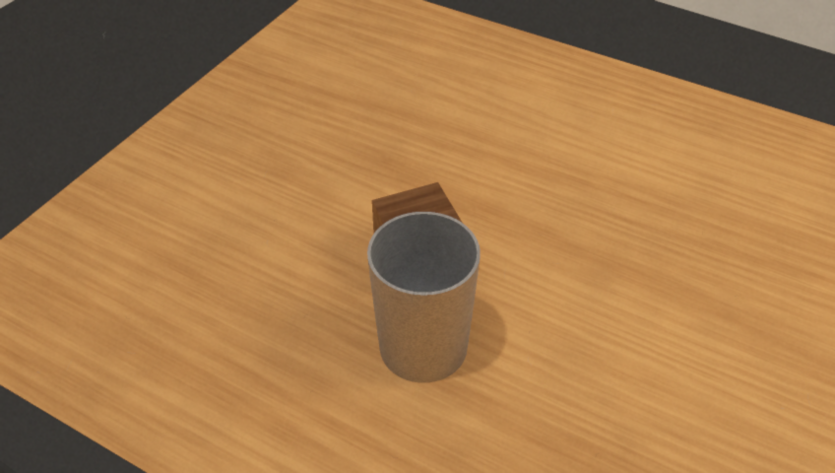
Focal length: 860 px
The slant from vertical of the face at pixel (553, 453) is 90 degrees.
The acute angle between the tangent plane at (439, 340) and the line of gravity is 3 degrees.
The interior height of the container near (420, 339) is 0.06 m.
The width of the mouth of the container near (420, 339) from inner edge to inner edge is 0.05 m.
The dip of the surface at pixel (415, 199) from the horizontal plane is 0 degrees.
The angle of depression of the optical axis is 47 degrees.
